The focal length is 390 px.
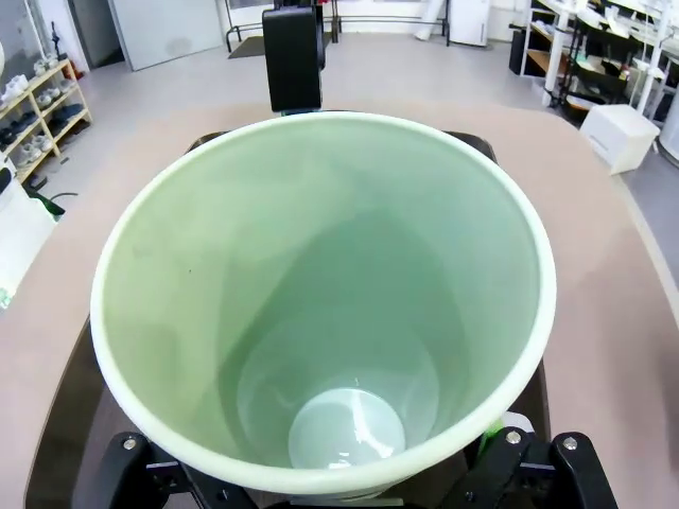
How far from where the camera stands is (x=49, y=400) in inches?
8.34

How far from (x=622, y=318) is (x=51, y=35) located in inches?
210.10

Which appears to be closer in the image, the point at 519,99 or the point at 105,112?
the point at 519,99

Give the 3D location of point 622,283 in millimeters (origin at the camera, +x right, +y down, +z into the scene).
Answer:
(221, 16, 251)

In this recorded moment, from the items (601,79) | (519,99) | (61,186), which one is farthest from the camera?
(519,99)

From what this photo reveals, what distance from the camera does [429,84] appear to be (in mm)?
2414

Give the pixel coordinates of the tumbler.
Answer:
[329, 318]

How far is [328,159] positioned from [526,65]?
314.0 cm

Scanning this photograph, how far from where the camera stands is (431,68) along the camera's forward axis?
261.3 centimetres

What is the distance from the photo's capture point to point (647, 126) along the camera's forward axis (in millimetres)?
1532

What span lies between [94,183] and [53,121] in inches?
118.35

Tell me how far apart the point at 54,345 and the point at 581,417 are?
1.251 ft

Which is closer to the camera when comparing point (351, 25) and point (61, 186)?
point (61, 186)

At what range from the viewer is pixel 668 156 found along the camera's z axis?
6.003ft

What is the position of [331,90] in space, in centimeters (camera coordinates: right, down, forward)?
(-8.8, -115.5, 239.4)

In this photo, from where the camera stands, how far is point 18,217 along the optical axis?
0.392m

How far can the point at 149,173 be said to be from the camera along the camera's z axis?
14.94 inches

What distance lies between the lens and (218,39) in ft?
10.668
